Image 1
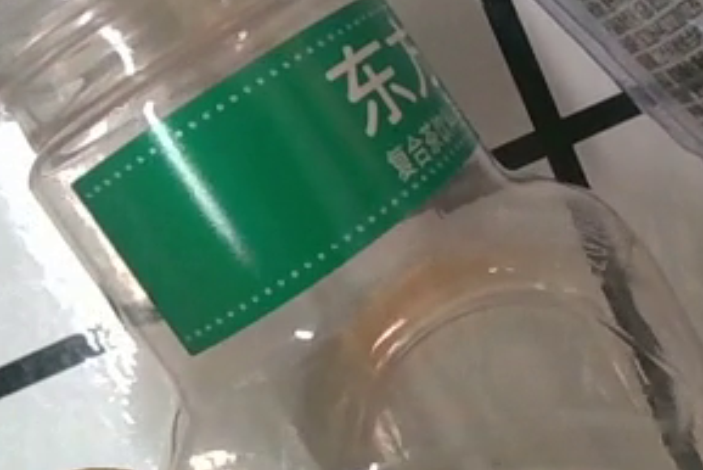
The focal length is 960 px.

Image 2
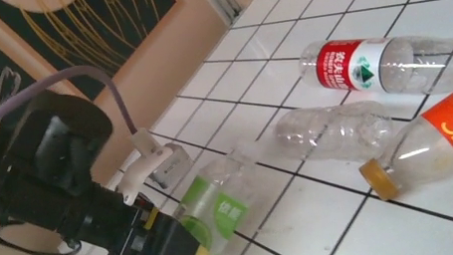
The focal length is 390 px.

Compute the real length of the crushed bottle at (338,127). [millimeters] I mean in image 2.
142
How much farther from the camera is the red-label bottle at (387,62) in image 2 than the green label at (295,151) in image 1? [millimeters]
348
